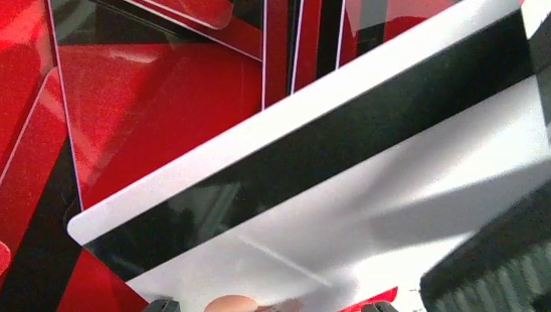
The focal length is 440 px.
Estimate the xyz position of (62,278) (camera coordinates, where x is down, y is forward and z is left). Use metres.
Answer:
(0.023, 0.081, 0.041)

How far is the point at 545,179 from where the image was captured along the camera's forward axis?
0.08 meters

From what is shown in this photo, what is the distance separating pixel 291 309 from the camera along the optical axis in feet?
0.32

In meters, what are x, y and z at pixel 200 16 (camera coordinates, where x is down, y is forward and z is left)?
(-0.027, 0.086, 0.015)

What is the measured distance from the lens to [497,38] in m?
0.07

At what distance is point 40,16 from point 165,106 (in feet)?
0.09

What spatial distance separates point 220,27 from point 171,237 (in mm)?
43

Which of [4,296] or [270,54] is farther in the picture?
[270,54]

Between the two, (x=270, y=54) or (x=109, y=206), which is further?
(x=270, y=54)

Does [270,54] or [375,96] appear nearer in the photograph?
[375,96]

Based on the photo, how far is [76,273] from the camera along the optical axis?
0.271 ft

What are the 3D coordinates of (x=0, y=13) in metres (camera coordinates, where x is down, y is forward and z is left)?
(-0.023, 0.071, 0.045)

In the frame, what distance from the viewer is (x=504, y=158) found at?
0.263ft

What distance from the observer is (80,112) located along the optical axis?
0.08 m

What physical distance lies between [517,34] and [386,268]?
0.05 metres

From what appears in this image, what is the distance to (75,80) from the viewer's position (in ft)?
0.26

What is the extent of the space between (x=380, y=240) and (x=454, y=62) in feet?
0.13

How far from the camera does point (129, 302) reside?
90 millimetres

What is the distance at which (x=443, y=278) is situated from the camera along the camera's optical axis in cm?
7.4

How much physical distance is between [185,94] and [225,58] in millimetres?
12
